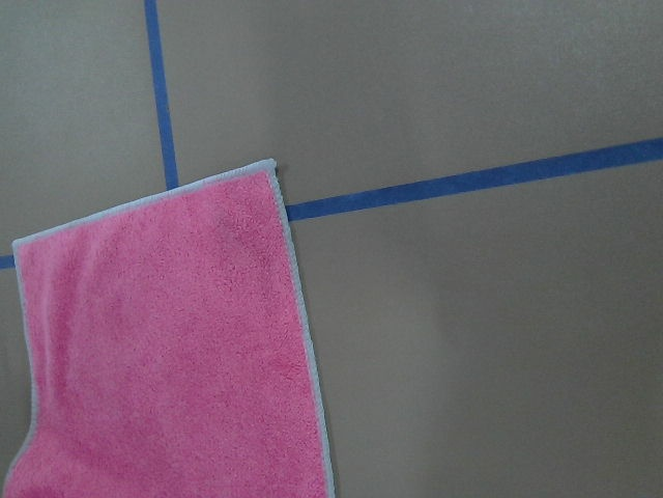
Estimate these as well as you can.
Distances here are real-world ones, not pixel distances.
Calculate the distance from the point at 157,107 to the point at 303,381. Roughly 0.212 m.
Calculate the distance from the point at 276,455 to the point at 170,42. Roughly 0.284 m.
Calculate the distance from the point at 525,267 to the point at 438,129. Roughly 0.088 m.
What's the camera depth reading for the point at 525,267? Roughly 0.249 m.
quick q: the point at 276,455 under 0.17 m from the cam? Reply YES or NO. NO.
